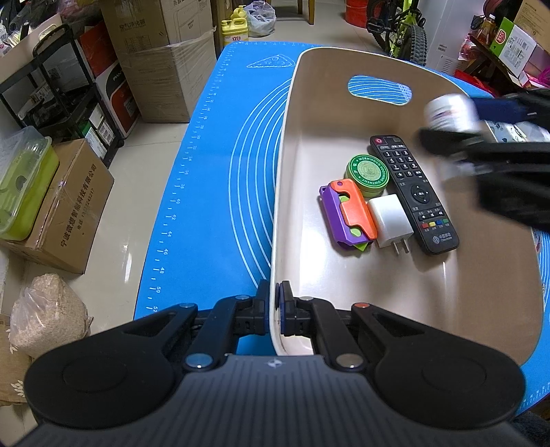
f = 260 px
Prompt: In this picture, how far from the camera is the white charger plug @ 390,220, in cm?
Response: 23.0

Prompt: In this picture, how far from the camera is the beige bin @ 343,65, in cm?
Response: 23.0

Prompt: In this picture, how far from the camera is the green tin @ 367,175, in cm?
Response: 25.8

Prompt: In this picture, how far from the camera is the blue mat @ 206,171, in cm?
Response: 28.4

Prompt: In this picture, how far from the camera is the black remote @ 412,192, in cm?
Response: 24.6

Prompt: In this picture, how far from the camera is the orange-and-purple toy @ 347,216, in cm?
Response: 23.2

